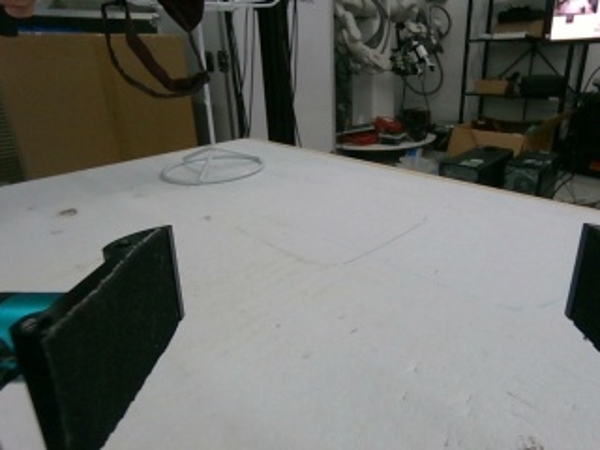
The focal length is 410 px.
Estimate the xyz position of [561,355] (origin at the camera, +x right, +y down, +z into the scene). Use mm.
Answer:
(134, 67, 198)

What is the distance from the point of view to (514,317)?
0.229 m

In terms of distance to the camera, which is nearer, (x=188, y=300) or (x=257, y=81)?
(x=188, y=300)

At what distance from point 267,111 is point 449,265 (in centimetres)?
126.3

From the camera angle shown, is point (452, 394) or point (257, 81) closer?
point (452, 394)

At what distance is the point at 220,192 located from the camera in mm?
482

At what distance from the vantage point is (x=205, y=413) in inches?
7.30

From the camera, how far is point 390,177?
1.619 ft

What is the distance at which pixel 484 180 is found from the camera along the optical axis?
61.63 inches

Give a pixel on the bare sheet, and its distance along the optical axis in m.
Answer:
[355, 310], 0.248 m

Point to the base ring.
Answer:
(212, 167)

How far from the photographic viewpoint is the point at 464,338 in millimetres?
216

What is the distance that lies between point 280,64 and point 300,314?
126.7 cm

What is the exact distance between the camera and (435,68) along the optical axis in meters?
3.189

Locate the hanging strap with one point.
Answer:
(147,59)

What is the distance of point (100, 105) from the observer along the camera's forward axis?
1.643 m

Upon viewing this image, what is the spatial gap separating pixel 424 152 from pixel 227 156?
2797mm

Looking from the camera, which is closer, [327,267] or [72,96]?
[327,267]

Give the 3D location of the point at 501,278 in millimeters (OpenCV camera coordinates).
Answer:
(137, 36, 268)

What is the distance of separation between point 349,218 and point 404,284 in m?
0.124
